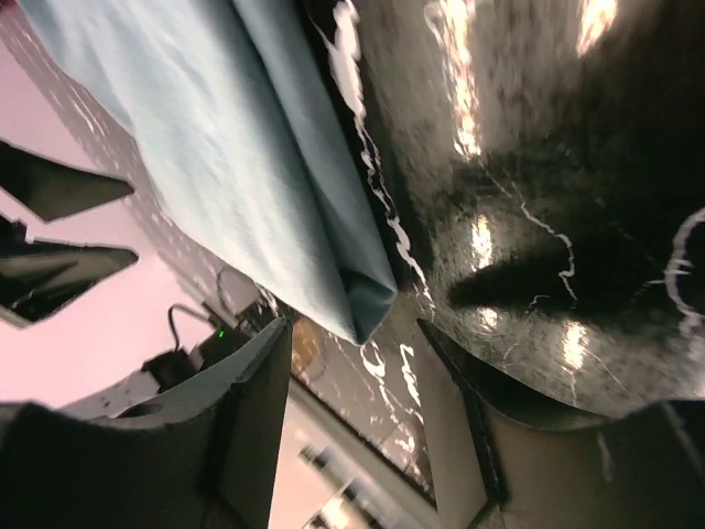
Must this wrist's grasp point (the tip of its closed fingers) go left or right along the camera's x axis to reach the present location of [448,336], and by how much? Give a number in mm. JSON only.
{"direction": "right", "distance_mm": 36}

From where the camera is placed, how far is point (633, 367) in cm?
10.1

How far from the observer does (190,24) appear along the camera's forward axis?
0.12 meters

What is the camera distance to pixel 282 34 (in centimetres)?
10.5

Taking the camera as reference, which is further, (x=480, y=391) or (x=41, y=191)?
(x=41, y=191)

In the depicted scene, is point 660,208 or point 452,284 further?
point 452,284

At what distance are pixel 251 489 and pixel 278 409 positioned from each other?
2.9cm

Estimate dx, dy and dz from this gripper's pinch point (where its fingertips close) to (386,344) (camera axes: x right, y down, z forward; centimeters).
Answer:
(1.6, 1.8, 6.6)

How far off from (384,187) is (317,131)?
2.6 centimetres

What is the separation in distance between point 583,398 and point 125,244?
0.86 meters

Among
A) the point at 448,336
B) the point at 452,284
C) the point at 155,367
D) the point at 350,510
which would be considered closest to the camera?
the point at 452,284

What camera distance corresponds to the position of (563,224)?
9.0 cm

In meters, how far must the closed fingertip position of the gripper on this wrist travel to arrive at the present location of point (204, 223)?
0.10

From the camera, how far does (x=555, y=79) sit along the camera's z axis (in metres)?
0.07

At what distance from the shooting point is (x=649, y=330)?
0.297ft

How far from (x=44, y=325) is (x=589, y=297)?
3.056ft

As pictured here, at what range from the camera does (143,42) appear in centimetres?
14.8

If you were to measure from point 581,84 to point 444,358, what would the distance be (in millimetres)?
63

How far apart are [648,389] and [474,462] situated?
5.6 centimetres

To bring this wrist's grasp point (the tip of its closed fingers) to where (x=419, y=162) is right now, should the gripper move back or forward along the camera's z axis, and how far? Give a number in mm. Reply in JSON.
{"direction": "back", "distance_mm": 38}

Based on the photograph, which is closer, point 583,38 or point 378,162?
point 583,38

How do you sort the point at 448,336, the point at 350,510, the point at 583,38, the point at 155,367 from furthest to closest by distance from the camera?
the point at 350,510
the point at 155,367
the point at 448,336
the point at 583,38

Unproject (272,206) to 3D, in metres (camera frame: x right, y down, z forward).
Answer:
(-0.029, -0.021, 0.148)

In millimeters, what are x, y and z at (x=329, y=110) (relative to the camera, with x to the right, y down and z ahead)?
(-8, -44, 120)

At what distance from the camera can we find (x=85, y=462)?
4.2 cm

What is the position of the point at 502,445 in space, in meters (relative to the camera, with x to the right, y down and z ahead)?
(0.021, 0.025, 0.060)

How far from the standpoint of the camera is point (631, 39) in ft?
0.20
